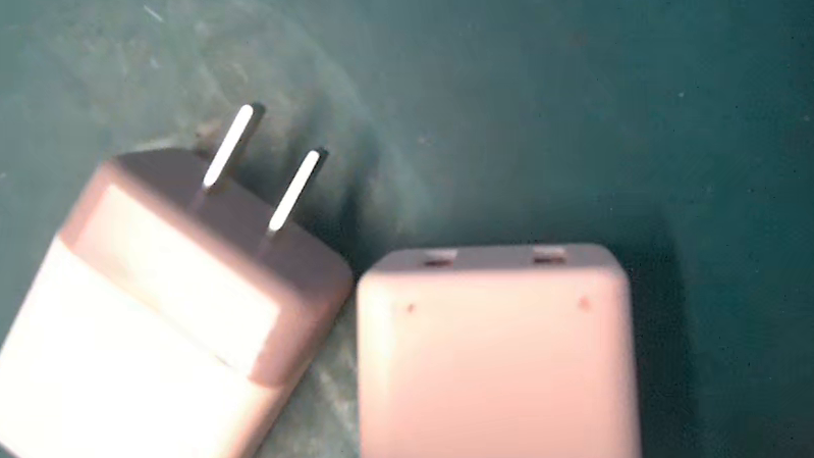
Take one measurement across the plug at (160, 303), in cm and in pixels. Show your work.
Real size: about 4.2 cm
Edge pixels: (55, 236), (293, 388)
Size in the image = sqrt((293 - 55)^2 + (388 - 236)^2) = 282 px
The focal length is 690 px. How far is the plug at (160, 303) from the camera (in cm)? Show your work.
Distance from the camera = focal length * real size / size in the image = 690 * 4.2 / 282 = 10.3 cm
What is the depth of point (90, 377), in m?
0.103
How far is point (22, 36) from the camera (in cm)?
13.0
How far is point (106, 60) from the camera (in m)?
0.128
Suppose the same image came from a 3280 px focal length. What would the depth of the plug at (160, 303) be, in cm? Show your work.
Distance from the camera = focal length * real size / size in the image = 3280 * 4.2 / 282 = 48.9 cm
